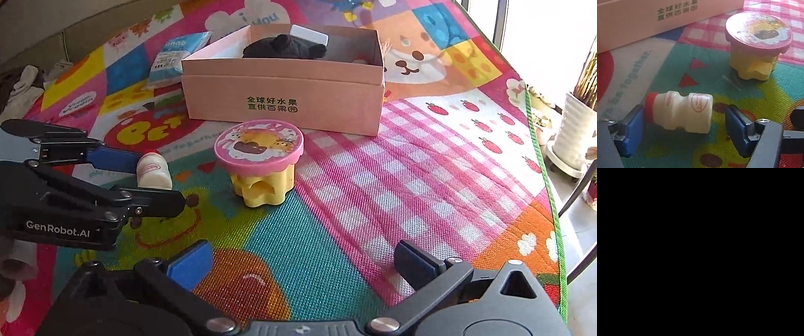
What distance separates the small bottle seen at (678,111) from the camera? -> 13.7 centimeters
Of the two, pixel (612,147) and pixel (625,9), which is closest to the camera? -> Pixel (612,147)
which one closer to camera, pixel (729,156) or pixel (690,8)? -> Pixel (729,156)
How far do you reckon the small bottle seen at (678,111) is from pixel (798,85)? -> 11.6 centimeters
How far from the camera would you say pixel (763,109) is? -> 18.0 centimeters
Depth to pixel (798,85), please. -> 19.8 centimeters
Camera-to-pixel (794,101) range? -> 18.5 centimeters
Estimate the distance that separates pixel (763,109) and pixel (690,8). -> 13.3 centimeters
